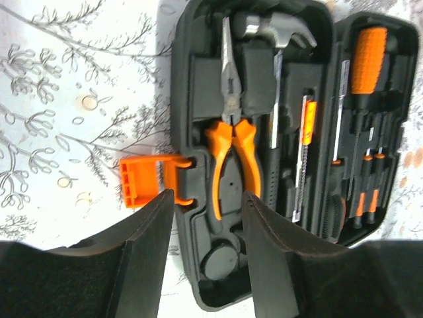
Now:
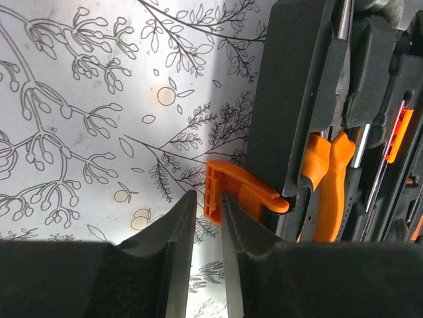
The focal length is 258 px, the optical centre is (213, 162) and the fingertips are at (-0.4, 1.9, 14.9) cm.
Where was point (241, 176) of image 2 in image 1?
[156, 158]
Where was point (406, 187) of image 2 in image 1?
[332, 166]
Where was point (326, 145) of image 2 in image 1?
[227, 127]
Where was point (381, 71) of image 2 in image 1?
[265, 75]
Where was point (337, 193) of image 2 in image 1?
[250, 164]
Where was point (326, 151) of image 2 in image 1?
[228, 131]
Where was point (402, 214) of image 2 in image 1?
[336, 190]
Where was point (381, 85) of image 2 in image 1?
[268, 84]
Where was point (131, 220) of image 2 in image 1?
[75, 202]
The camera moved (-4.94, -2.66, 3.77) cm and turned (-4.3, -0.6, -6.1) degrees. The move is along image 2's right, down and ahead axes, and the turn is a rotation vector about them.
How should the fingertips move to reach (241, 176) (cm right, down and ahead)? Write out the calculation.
Same point in image 1: (156, 158)
Lens distortion: small
Without the rotation = (156, 158) rotated by (4.3, 0.6, 6.1) degrees = (160, 133)
Disparity in x = 160 - 241 = -81 px
Pixels from centre = 160 - 213 = -53 px
Depth = (focal length * move right - pixels from centre * move ahead) / disparity = (258 * (-4.94) - (-53) * 3.77) / (-81) = (-1274.52 - (-199.81)) / (-81) = -1074.71 / (-81) = 13.3 cm
Right of the camera = (x - centre x) * depth / focal length = (241 - 213) * 13.3 / 258 = 1.4 cm
Down from the camera = (y - centre y) * depth / focal length = (176 - 162) * 13.3 / 258 = 0.7 cm
From the fingertips = (right, down, depth) - fingertips = (1.4, 0.7, 13.3) - (-0.4, 1.9, 14.9) = (1.8, -1.2, -1.6) cm
If I closed now, would that point be between the fingertips? no
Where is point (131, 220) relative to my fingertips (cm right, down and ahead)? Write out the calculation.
Same point in image 1: (75, 202)
Lens distortion: small
Without the rotation = (75, 202) rotated by (4.3, 0.6, 6.1) degrees = (77, 168)
Disparity in x = 77 - 131 = -54 px
Pixels from centre = 77 - 213 = -136 px
Depth = (focal length * move right - pixels from centre * move ahead) / disparity = (258 * (-4.94) - (-136) * 3.77) / (-54) = (-1274.52 - (-512.72)) / (-54) = -761.8 / (-54) = 14.1 cm
Right of the camera = (x - centre x) * depth / focal length = (131 - 213) * 14.1 / 258 = -4.5 cm
Down from the camera = (y - centre y) * depth / focal length = (220 - 162) * 14.1 / 258 = 3.2 cm
From the fingertips = (right, down, depth) - fingertips = (-4.5, 3.2, 14.1) - (-0.4, 1.9, 14.9) = (-4.1, 1.3, -0.8) cm
If I closed now, would that point be between the fingertips? maybe
